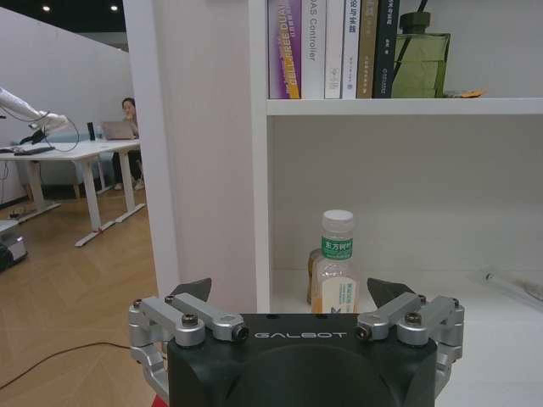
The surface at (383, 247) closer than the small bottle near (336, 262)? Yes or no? No.
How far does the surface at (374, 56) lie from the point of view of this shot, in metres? 0.427 m from the camera.
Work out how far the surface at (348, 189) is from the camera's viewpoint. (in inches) Estimated at 26.4 in.
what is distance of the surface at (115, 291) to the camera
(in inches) Approximately 80.6 in.
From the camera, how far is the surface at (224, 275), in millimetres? I'd say 745 mm.
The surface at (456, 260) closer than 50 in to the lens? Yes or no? Yes.
